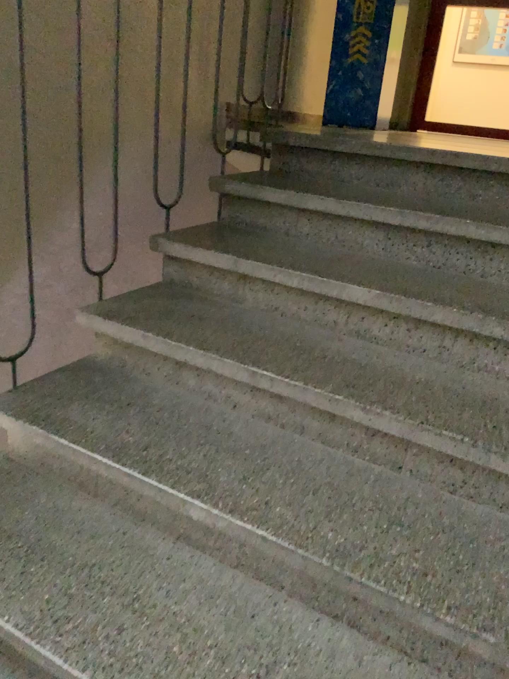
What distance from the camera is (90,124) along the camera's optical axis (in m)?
1.95

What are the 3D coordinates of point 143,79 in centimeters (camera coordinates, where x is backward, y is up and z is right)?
(-217, 97, -42)

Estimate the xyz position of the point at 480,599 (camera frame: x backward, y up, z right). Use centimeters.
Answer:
(-95, -45, 38)

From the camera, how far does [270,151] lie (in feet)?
7.06

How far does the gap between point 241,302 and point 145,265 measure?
38.2 inches

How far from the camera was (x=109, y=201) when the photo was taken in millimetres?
2129

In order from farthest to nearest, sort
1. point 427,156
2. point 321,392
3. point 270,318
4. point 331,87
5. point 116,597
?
point 331,87, point 427,156, point 270,318, point 321,392, point 116,597

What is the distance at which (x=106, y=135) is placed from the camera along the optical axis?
204 centimetres

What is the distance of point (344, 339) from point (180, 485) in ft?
2.01

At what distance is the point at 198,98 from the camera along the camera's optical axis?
2.81 meters

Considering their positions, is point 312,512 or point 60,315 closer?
point 312,512

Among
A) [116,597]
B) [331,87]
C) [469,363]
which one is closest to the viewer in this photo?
[116,597]

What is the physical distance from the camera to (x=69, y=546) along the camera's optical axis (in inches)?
47.0

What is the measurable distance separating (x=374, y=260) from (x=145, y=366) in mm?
736

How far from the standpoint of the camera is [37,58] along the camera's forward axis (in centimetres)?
167

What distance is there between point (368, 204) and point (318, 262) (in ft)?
0.83

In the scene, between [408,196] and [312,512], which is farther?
[408,196]

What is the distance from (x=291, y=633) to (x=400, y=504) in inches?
13.1

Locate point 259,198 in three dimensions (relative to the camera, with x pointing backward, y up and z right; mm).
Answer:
(-1883, 443, 21)

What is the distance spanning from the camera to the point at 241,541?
1126mm

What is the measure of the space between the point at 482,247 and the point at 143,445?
1.07 m

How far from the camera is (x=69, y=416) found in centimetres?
136

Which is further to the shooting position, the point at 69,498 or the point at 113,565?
the point at 69,498
